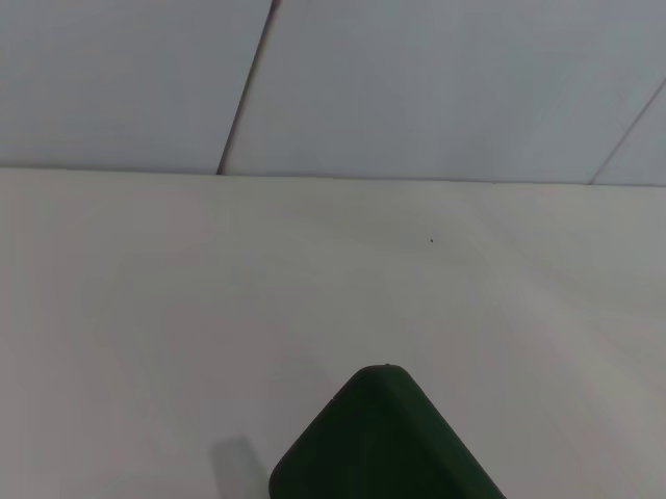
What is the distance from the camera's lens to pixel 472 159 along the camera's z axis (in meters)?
0.507

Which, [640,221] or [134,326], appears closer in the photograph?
[134,326]

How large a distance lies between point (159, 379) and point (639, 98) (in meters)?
0.474

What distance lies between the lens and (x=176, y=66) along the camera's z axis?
323 mm

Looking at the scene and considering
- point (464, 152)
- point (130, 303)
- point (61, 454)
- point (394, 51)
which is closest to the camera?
point (61, 454)

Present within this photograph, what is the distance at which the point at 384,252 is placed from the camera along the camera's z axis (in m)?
0.408

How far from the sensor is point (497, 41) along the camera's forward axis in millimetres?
416

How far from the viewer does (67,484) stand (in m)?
0.225

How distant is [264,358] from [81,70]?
16.3 cm

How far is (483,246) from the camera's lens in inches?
18.20

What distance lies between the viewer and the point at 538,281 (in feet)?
1.491

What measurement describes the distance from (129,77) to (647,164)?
0.527 metres

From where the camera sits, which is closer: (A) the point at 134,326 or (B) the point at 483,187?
(A) the point at 134,326

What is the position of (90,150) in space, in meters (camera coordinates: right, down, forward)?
(-0.126, -0.055, 0.342)

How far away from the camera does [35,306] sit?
276 mm

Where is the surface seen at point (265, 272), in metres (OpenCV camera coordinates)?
(-0.033, 0.011, 0.348)

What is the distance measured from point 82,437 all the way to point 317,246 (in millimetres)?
184

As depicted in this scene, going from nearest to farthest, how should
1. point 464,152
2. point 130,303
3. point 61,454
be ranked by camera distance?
1. point 61,454
2. point 130,303
3. point 464,152

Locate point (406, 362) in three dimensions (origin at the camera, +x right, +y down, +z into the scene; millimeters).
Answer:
(43, 58, 336)

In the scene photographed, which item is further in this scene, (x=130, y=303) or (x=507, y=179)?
(x=507, y=179)

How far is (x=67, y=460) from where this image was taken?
0.758 ft

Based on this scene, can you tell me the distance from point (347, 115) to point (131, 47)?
146 mm

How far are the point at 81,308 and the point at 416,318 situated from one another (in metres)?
0.183
